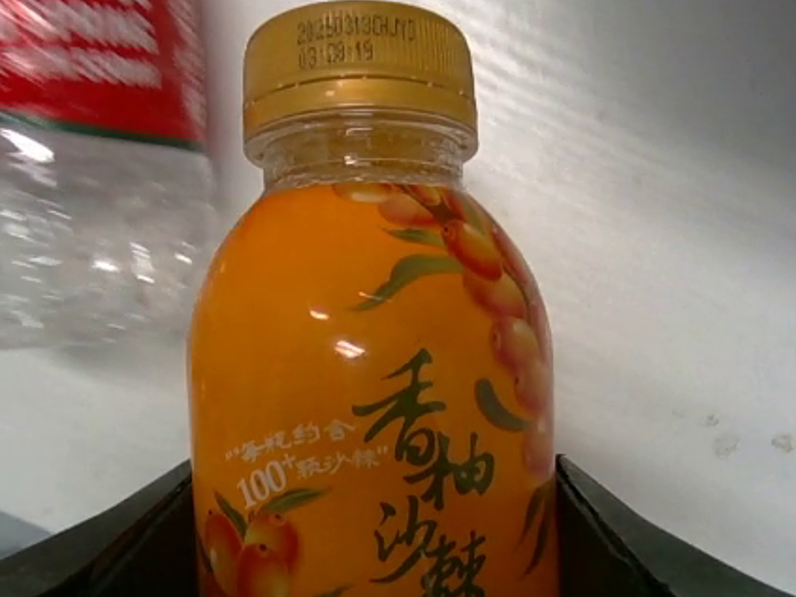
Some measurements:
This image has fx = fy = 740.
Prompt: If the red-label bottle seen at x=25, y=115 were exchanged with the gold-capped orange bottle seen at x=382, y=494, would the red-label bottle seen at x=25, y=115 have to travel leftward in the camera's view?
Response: no

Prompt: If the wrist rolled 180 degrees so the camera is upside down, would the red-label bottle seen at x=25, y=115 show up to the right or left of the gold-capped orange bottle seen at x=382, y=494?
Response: right

